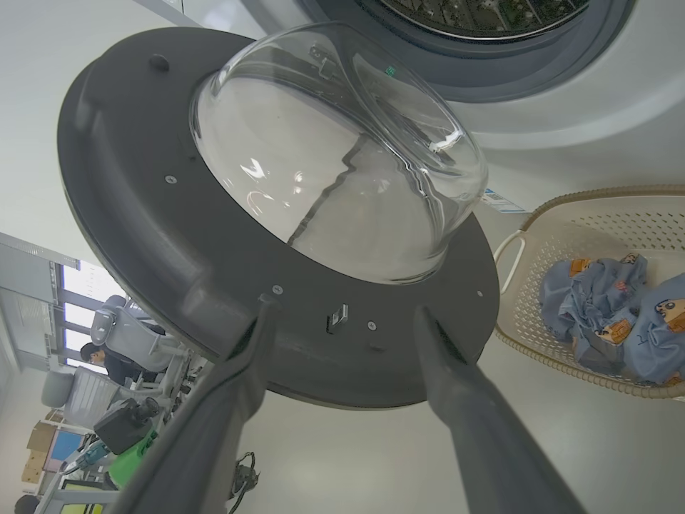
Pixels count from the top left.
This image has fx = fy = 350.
which of the point at <524, 401> and the point at <648, 69> does the camera see from farther away

the point at <524, 401>

Could you check if the point at <572, 311> is closer to the camera than 60 centimetres? (Y/N)

Y

So how far is the point at <644, 160> from the point at <609, 307>? Report lengths in cm. No need to be exact. Don't use digits.

seventeen centimetres

Quick one: depth of the point at <644, 160>? Report lengths in cm. No need to be exact. Don't use digits.

thirty-eight centimetres

Judge whether the point at <609, 307> lies more than 64 centimetres away from the camera. (Y/N)

N

Which object, the point at <611, 29> or the point at <405, 49>, has more distance to the camera?

the point at <405, 49>

